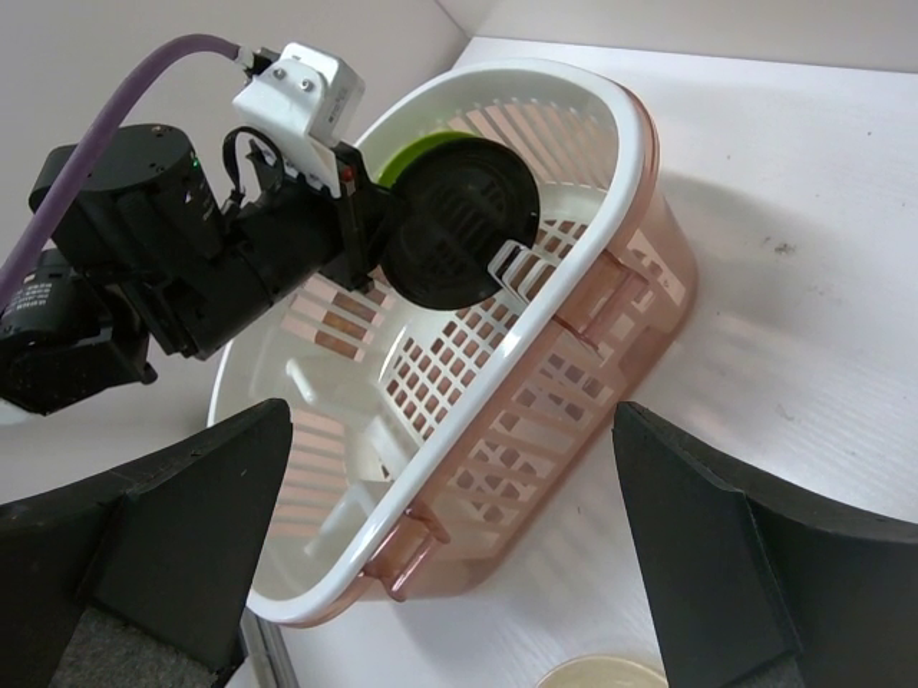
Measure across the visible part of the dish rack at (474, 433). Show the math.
Actual span ≈ 38.0 cm
Opposite edges: (250, 607), (625, 89)
Span in the image = √((625 − 250)² + (607 − 89)²) = 639 px
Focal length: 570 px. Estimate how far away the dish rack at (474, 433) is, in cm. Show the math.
Distance from the camera = focal length × actual span ÷ span in the image = 570 × 38.0 ÷ 639 = 33.9 cm
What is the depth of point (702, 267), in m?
0.430
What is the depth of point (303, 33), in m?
0.706
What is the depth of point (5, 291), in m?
0.226
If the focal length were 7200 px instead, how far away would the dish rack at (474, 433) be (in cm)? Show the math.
Distance from the camera = focal length × actual span ÷ span in the image = 7200 × 38.0 ÷ 639 = 428.2 cm
